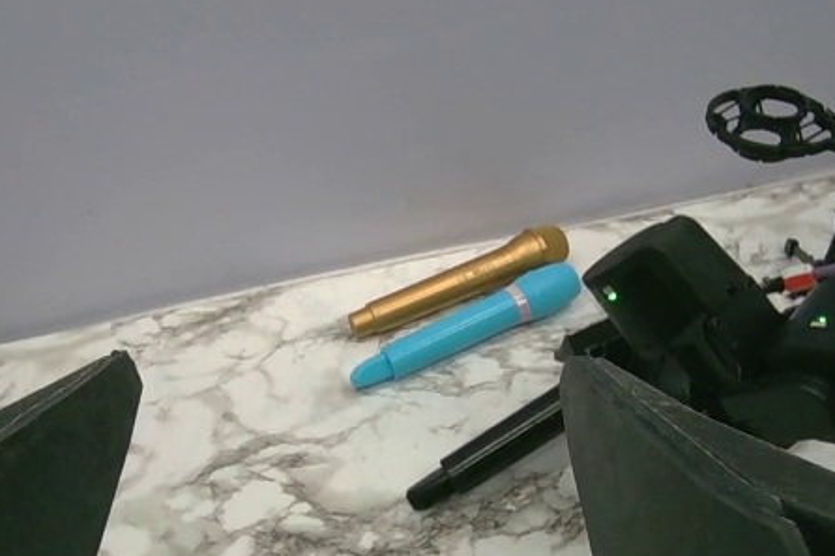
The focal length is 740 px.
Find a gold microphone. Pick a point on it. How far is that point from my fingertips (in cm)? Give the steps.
Where the fingertips would meet: at (353, 378), depth: about 14.9 cm
Gold microphone: at (536, 248), depth: about 72.2 cm
Forward = object depth - fingertip depth = 72.2 - 14.9 = 57.3 cm
Right of the fingertips: about 15.5 cm
Down from the fingertips: about -5.6 cm
Distance = sqrt(forward^2 + right^2 + down^2) = sqrt(57.3^2 + 15.5^2 + (-5.6)^2) = 59.6 cm
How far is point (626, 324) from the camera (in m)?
0.422
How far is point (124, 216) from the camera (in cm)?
68.7
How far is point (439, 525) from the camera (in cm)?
56.0
